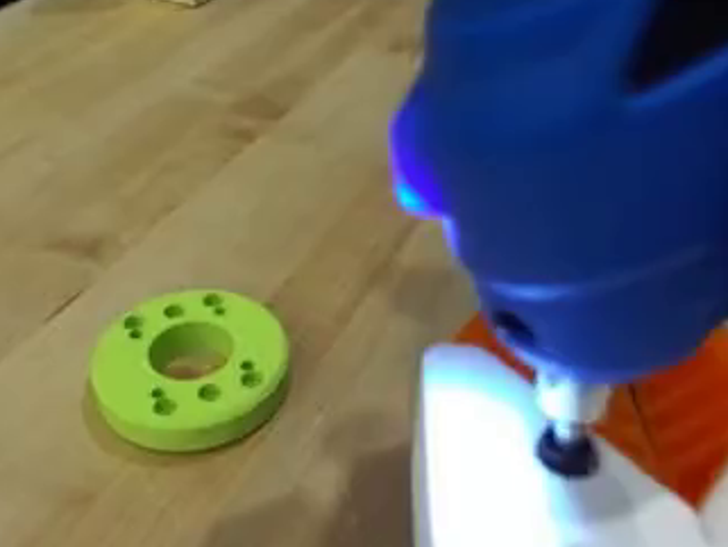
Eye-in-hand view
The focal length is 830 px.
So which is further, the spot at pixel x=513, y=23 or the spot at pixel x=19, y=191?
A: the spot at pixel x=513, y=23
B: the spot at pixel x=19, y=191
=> B
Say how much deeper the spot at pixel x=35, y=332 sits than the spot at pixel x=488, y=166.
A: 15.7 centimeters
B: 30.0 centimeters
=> B
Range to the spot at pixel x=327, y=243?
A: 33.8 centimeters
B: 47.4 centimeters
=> B
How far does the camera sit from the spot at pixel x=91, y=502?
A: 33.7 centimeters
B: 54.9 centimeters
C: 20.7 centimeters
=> A
